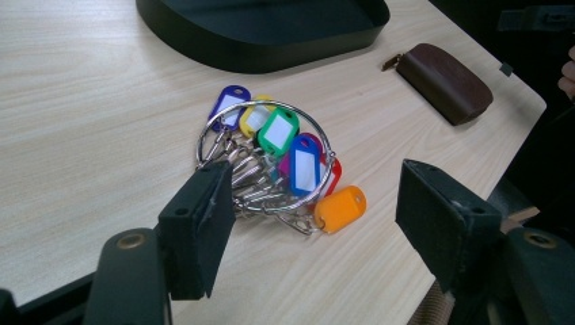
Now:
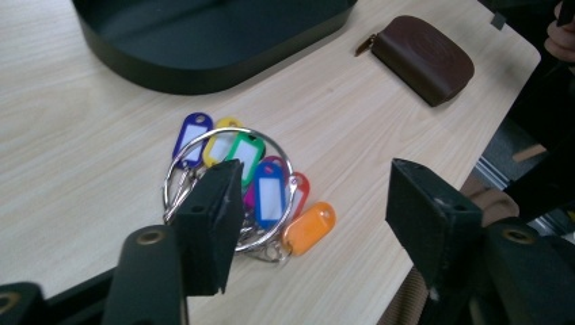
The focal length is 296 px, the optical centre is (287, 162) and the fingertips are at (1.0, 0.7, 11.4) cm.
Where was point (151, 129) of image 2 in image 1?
[190, 91]
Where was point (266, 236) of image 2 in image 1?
[299, 203]
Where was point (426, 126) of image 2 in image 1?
[448, 141]
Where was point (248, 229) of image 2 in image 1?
[280, 195]
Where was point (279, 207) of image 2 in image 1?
[313, 180]
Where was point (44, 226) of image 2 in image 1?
[71, 157]
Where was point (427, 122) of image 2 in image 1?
[450, 138]
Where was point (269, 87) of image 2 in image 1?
[304, 79]
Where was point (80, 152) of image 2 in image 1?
[118, 98]
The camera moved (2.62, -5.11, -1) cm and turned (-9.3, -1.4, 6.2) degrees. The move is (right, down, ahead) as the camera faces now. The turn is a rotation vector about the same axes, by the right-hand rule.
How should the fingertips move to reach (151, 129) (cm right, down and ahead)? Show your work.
Match in image 1: (190, 91)
Lens distortion: small
Without the rotation = (190, 91) rotated by (9.3, 1.4, -6.2) degrees = (183, 50)
Parallax in y = 50 - 129 = -79 px
Pixels from centre = 50 - 162 = -112 px
Depth = (focal length * move down - pixels from centre * move ahead) / parallax = (296 * (-5.11) - (-112) * (-1)) / (-79) = (-1512.56 - 112) / (-79) = -1624.56 / (-79) = 20.6 cm
Right of the camera = (x - centre x) * depth / focal length = (151 - 287) * 20.6 / 296 = -9.5 cm
Down from the camera = (y - centre y) * depth / focal length = (129 - 162) * 20.6 / 296 = -2.3 cm
Offset = (right, down, depth) - fingertips = (-9.5, -2.3, 20.6) - (1.0, 0.7, 11.4) = (-10.5, -3.0, 9.2) cm
Between the fingers? no
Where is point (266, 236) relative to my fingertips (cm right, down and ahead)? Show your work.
Match in image 1: (299, 203)
Lens distortion: small
Without the rotation = (299, 203) rotated by (9.3, 1.4, -6.2) degrees = (308, 153)
Parallax in y = 153 - 236 = -83 px
Pixels from centre = 153 - 162 = -9 px
Depth = (focal length * move down - pixels from centre * move ahead) / parallax = (296 * (-5.11) - (-9) * (-1)) / (-83) = (-1512.56 - 9) / (-83) = -1521.56 / (-83) = 18.3 cm
Right of the camera = (x - centre x) * depth / focal length = (266 - 287) * 18.3 / 296 = -1.3 cm
Down from the camera = (y - centre y) * depth / focal length = (236 - 162) * 18.3 / 296 = 4.6 cm
Offset = (right, down, depth) - fingertips = (-1.3, 4.6, 18.3) - (1.0, 0.7, 11.4) = (-2.3, 3.9, 6.9) cm
Between the fingers? no
